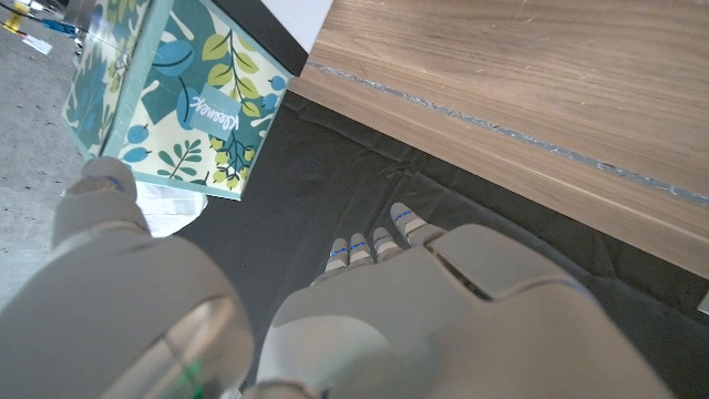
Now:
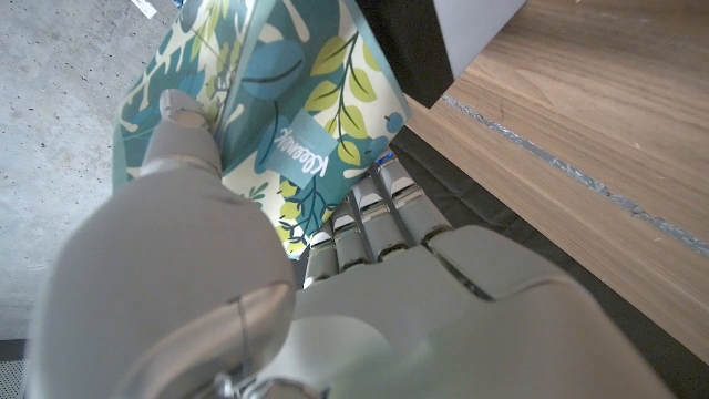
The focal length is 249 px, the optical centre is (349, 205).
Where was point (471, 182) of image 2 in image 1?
[377, 133]
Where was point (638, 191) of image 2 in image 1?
[442, 99]
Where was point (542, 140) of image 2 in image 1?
[390, 82]
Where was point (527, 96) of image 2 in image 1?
[367, 55]
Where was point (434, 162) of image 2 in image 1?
[346, 126]
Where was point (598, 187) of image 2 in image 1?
[429, 105]
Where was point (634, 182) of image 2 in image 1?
[437, 94]
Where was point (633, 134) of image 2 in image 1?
[418, 65]
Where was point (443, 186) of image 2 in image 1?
[358, 144]
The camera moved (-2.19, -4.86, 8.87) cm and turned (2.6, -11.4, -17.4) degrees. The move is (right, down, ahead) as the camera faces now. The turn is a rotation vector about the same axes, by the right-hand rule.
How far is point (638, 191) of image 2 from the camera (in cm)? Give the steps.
Match in image 1: (442, 99)
Lens distortion: small, but non-square pixels can throw off triangulation
Depth by eye: about 19.3 cm
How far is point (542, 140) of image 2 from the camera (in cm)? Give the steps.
Match in image 1: (390, 82)
Lens distortion: small, but non-square pixels can throw off triangulation
Depth by eye: about 24.2 cm
